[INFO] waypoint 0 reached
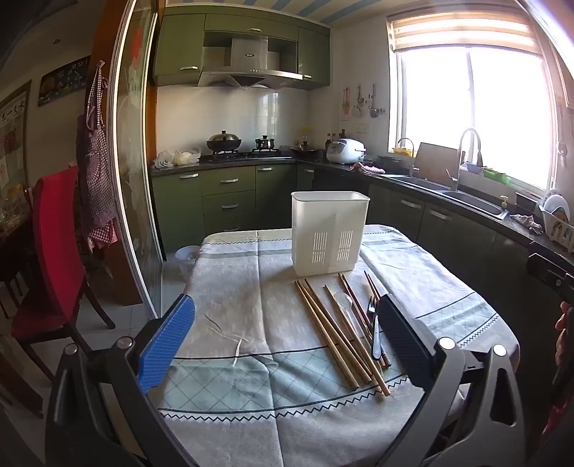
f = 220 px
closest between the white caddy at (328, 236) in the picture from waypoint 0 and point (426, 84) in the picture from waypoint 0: the white caddy at (328, 236) in the picture from waypoint 0
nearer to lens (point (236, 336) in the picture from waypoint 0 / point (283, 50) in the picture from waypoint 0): point (236, 336) in the picture from waypoint 0
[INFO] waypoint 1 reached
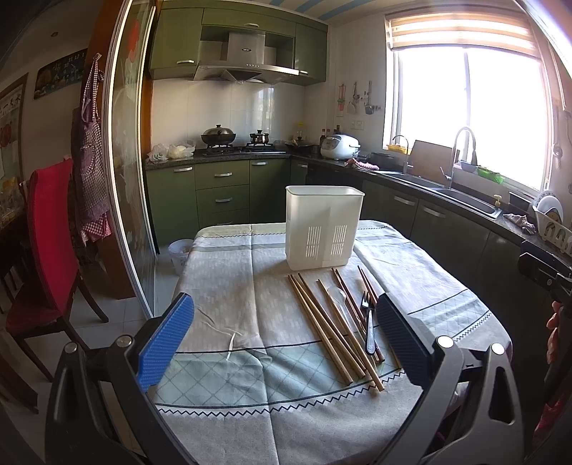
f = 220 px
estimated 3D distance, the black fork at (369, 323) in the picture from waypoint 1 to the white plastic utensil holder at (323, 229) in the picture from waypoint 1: 188 millimetres
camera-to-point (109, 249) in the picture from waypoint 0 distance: 1023 millimetres
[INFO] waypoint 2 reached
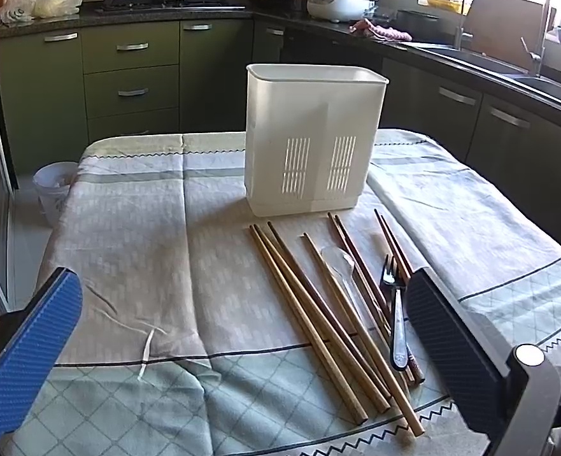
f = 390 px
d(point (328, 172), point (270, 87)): 123 millimetres
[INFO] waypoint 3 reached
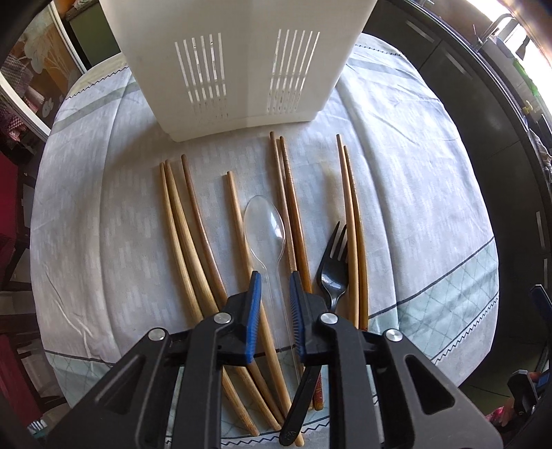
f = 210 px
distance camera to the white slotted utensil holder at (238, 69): 99 millimetres
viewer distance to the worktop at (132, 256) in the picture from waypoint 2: 361 millimetres
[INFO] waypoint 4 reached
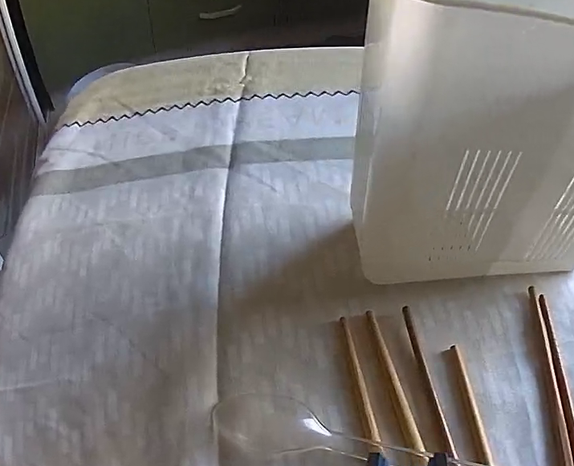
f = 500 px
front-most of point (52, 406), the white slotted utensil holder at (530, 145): the white slotted utensil holder at (530, 145)
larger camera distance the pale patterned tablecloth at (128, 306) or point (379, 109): the pale patterned tablecloth at (128, 306)
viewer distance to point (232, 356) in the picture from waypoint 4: 230 millimetres
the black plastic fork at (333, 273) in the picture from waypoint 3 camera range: 147 millimetres
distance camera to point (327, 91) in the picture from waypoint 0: 2033 millimetres
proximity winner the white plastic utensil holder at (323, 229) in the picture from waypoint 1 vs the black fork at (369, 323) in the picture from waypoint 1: the black fork
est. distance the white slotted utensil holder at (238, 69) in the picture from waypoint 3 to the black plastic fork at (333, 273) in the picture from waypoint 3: 149 millimetres
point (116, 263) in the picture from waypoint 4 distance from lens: 270 millimetres
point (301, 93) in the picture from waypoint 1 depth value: 2259 millimetres
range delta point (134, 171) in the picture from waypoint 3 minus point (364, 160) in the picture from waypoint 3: -24 millimetres
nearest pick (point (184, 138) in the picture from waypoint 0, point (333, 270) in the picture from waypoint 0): point (333, 270) in the picture from waypoint 0
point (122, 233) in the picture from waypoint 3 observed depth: 138 millimetres
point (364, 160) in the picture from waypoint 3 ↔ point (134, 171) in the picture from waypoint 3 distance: 203 millimetres
